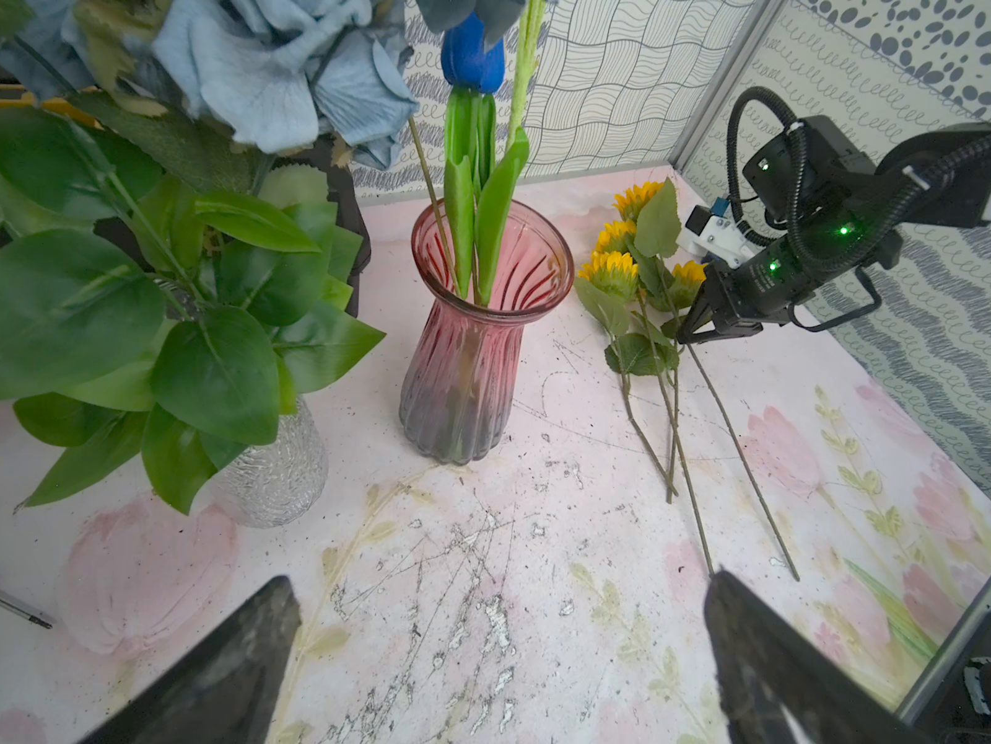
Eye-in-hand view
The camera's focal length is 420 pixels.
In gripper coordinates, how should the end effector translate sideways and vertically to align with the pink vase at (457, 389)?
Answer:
Shift 3.2 cm left and 6.8 cm down.
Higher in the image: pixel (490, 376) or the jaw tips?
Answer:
Pixel (490, 376) is higher in the image.
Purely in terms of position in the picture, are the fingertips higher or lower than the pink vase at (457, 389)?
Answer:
The fingertips are lower in the picture.
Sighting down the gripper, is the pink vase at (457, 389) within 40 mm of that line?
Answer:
nope
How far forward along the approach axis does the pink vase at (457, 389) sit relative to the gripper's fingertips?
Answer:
Around 20.5 cm forward.
